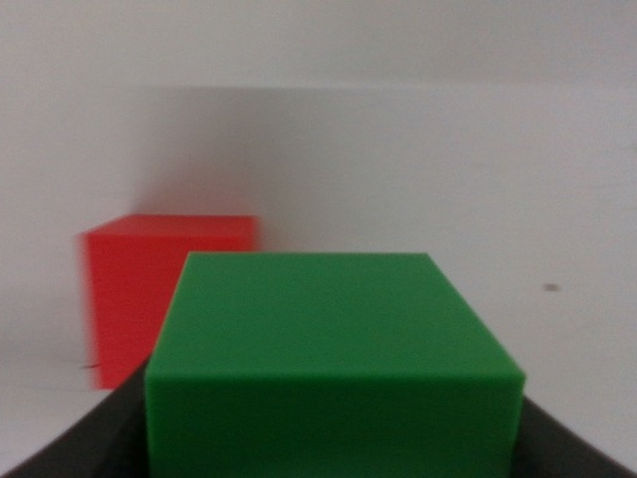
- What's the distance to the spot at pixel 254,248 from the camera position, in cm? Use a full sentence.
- From the lens, the spot at pixel 254,248 is about 22.8 cm away.
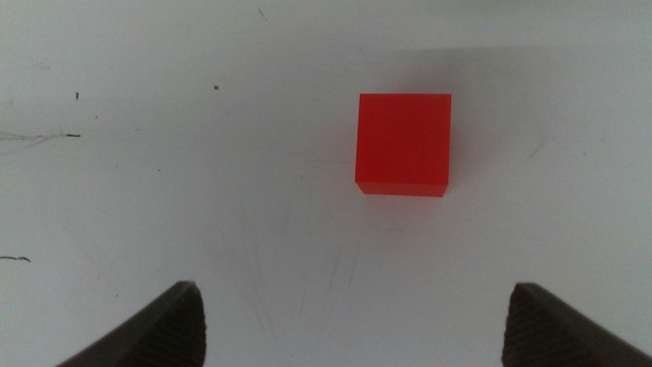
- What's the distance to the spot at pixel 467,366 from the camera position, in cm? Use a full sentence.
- From the lens, the spot at pixel 467,366 is about 28.2 cm away.
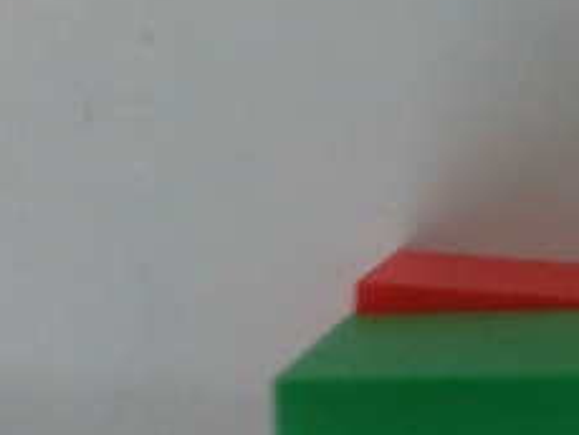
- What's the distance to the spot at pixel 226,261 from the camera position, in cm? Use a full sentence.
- From the lens, the spot at pixel 226,261 is about 23.6 cm away.
